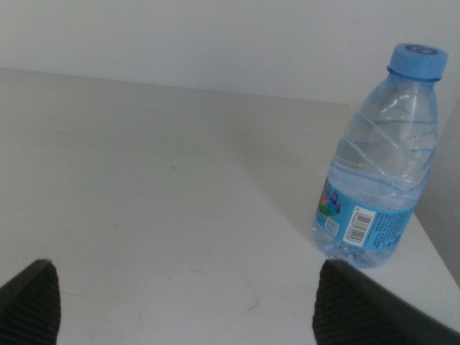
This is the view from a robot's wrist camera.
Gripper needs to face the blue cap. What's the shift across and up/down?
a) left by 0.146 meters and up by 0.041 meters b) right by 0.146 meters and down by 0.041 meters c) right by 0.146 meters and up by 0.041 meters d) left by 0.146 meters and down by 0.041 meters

c

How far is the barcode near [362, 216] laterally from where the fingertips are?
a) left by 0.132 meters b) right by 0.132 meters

b

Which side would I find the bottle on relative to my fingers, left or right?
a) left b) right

b

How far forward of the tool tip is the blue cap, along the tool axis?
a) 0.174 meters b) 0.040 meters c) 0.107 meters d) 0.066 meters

a

